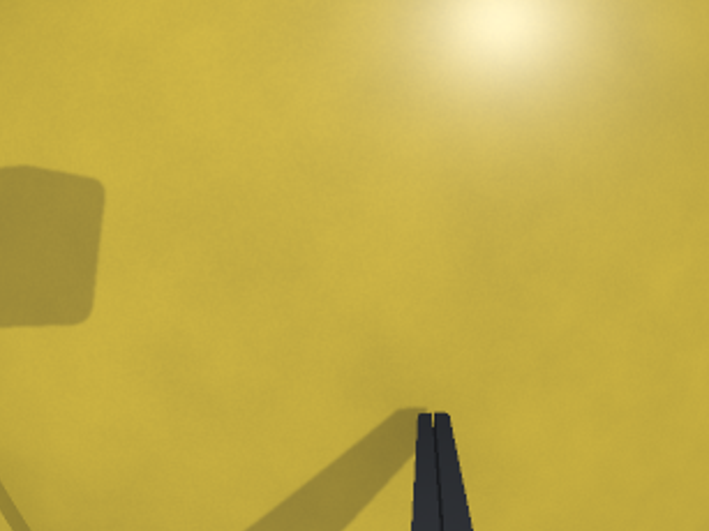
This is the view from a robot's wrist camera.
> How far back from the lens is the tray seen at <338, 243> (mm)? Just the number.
128
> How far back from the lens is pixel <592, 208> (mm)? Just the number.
135
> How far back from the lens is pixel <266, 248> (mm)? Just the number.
126
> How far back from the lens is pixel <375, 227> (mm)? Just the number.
129
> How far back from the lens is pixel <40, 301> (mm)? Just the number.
120
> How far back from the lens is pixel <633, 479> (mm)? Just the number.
160
